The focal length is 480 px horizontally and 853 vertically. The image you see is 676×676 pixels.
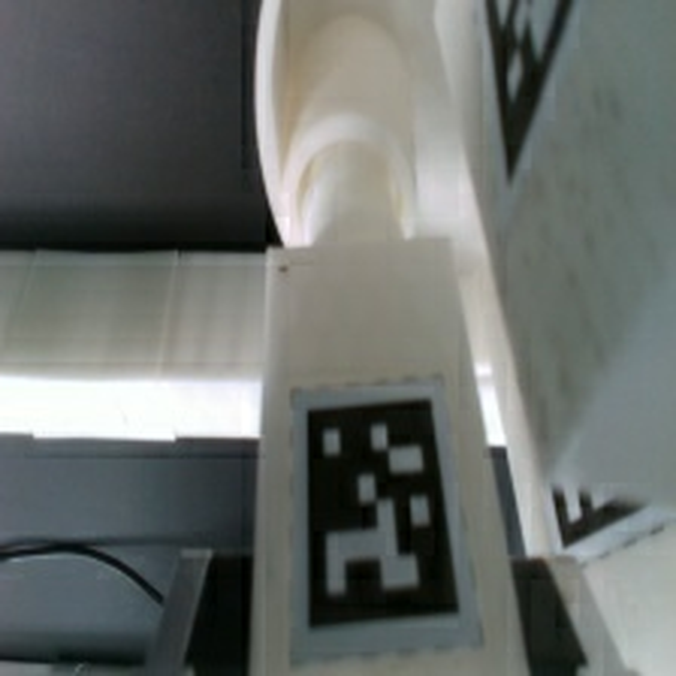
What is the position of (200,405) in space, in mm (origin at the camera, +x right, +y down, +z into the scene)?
(-46, 13, 155)

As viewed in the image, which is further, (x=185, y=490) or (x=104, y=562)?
(x=104, y=562)

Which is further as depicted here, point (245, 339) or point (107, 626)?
point (107, 626)

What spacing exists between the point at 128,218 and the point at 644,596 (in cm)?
15.5

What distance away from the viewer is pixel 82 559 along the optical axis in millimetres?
299

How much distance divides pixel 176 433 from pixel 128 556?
16.4cm

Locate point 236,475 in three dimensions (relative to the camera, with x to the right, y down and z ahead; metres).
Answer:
(-0.054, 0.041, 0.243)

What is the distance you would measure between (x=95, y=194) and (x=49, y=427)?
47 millimetres

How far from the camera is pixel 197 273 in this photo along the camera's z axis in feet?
0.54

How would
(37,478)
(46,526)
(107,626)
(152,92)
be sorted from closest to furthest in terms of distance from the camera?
(152,92) < (37,478) < (46,526) < (107,626)

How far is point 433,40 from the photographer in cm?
11.6

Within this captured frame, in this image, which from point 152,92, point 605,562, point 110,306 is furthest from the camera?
point 110,306

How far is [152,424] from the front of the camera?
160 mm

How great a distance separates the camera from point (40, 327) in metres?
0.16

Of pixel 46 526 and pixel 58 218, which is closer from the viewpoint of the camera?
pixel 58 218

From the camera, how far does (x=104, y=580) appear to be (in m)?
0.32

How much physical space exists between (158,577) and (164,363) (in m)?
0.19

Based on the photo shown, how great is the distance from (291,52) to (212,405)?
0.08 m

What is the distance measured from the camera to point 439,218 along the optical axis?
0.14 m

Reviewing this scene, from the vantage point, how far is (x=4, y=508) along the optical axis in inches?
10.60

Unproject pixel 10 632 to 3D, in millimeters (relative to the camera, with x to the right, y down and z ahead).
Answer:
(-260, 132, 372)

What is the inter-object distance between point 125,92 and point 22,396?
0.07 metres

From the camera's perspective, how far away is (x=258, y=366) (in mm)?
150
